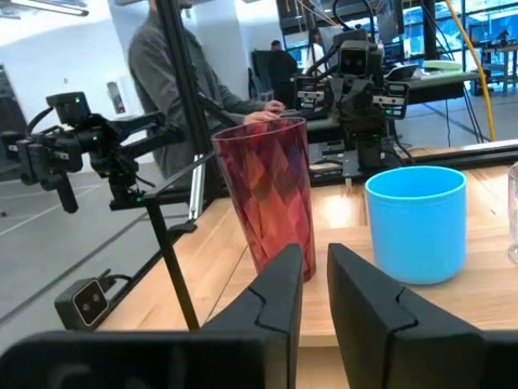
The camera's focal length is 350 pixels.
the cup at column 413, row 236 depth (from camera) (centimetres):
29
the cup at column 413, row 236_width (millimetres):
80
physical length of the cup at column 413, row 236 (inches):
5
